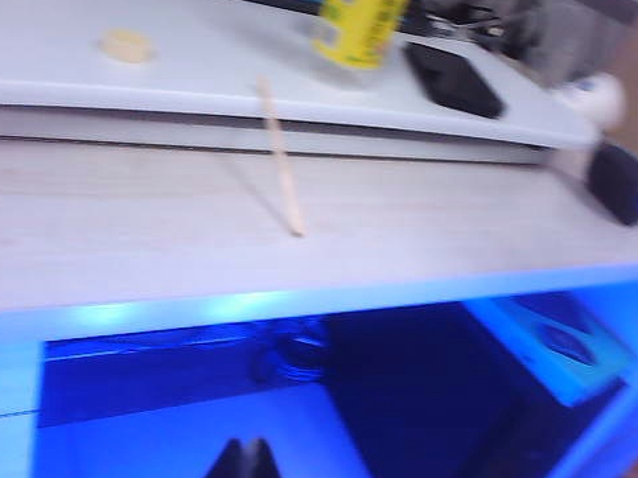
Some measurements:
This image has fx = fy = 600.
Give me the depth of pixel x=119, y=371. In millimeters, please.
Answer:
1203
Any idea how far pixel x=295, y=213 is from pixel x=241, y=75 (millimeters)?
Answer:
130
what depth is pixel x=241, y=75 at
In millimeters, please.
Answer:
495
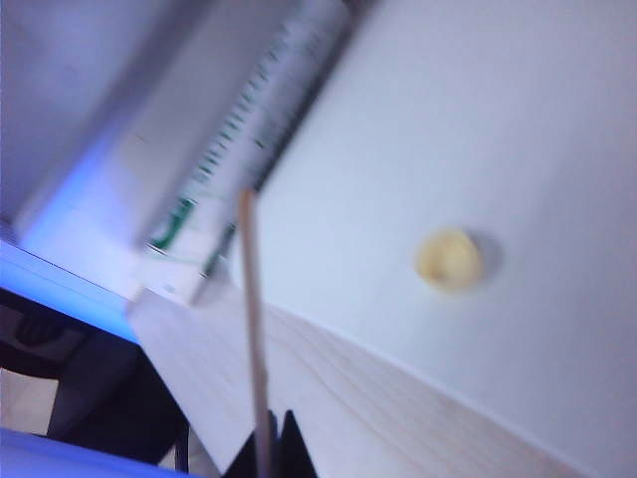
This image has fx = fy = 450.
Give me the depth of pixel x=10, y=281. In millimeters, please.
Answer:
502
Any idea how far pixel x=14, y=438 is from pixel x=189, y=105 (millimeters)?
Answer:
465
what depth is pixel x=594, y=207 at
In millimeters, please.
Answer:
195
